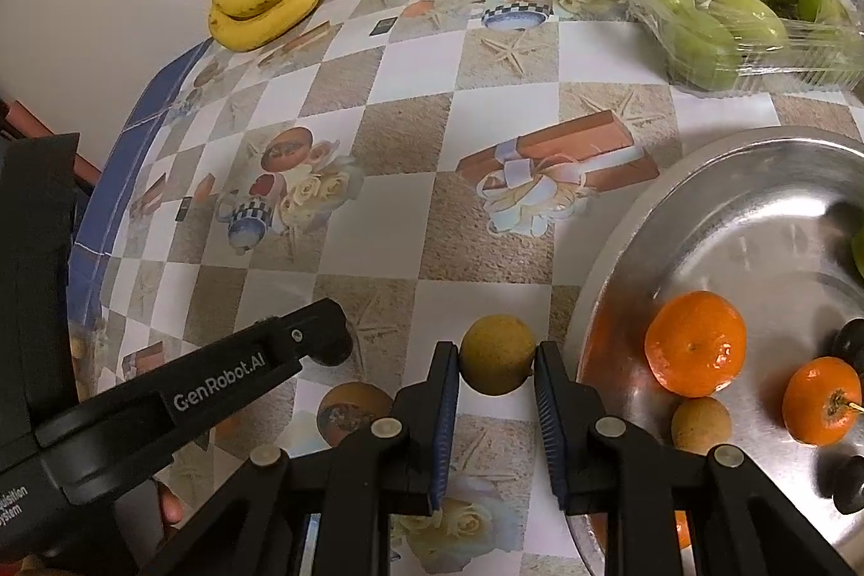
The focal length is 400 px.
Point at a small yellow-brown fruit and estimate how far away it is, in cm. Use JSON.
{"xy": [499, 345], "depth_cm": 11.4}
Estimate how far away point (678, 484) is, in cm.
6.4
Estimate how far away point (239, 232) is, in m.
0.25
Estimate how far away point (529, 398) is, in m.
0.16
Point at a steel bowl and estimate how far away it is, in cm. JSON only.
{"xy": [756, 218], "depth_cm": 15.9}
